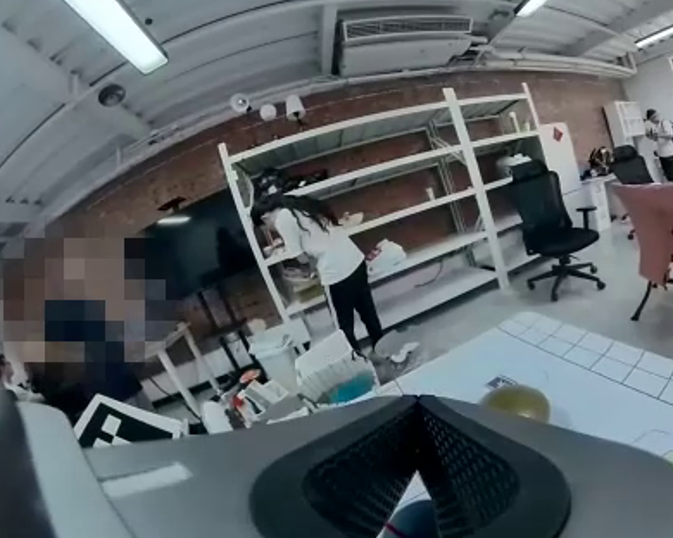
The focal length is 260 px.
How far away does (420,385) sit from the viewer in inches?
20.43

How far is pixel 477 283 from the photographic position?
7.087 feet

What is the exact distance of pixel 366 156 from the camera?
261.9cm

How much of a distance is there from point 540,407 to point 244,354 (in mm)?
2737

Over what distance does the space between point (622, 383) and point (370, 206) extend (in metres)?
2.545

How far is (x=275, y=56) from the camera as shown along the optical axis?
7.391 feet

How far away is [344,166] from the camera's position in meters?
2.635

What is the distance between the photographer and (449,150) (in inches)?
80.24

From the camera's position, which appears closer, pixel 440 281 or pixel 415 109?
pixel 415 109

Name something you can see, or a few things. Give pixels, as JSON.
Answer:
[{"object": "cup", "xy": [401, 533]}]

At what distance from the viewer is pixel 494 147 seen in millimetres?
2314

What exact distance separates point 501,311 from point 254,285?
2.370 m

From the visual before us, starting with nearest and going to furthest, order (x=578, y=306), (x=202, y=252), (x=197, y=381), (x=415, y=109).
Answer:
1. (x=578, y=306)
2. (x=415, y=109)
3. (x=202, y=252)
4. (x=197, y=381)

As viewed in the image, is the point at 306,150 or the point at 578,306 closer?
the point at 578,306

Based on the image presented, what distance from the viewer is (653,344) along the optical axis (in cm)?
67.4

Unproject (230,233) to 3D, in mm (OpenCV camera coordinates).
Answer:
(-914, -297, 2299)

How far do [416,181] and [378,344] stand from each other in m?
1.844

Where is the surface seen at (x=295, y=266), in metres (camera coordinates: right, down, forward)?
(-0.353, -0.023, 2.356)
